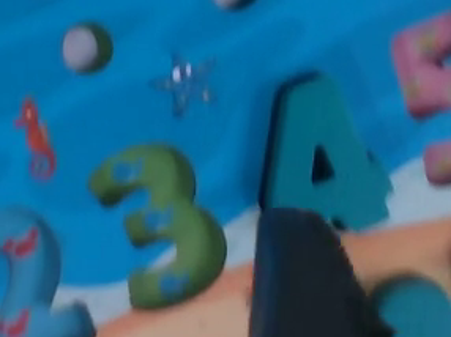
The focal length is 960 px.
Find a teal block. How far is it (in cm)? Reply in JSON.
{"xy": [324, 172], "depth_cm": 23.1}
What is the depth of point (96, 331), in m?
0.23
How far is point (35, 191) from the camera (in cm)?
23.4
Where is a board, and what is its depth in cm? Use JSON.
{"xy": [0, 107], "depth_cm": 23.4}
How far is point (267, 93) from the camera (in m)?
0.23
